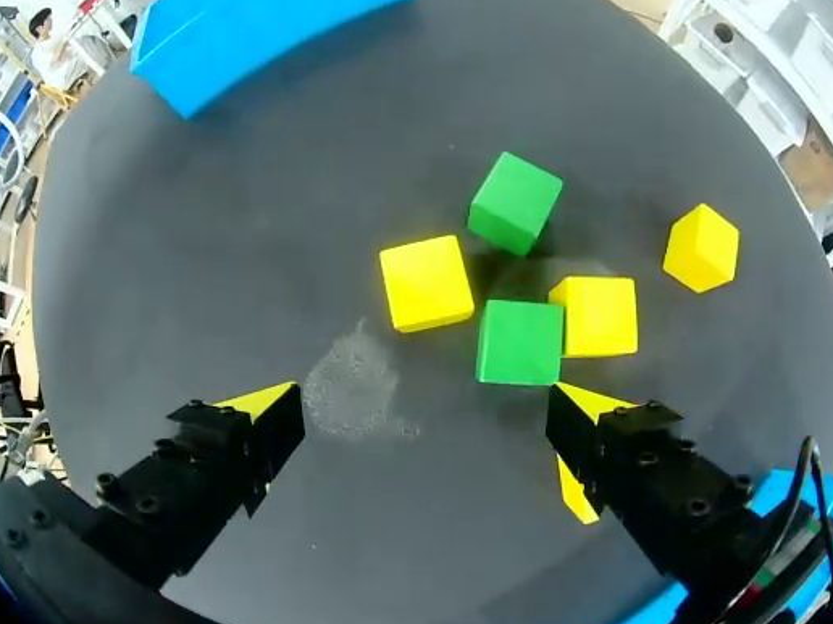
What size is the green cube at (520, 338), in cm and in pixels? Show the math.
Physical size ≈ 2.9 cm
Opposite edges: (517, 384), (524, 302)
Size in pixels = √((524 - 517)² + (384 - 302)²) = 82 px
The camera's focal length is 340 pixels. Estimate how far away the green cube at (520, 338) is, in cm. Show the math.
Distance = focal length · physical size / size in pixels = 340 · 2.9 / 82 = 12.0 cm
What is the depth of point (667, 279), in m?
0.14
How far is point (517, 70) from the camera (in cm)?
18.4
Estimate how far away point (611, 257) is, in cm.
14.9
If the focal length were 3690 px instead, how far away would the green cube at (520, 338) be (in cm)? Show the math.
Distance = focal length · physical size / size in pixels = 3690 · 2.9 / 82 = 130.5 cm
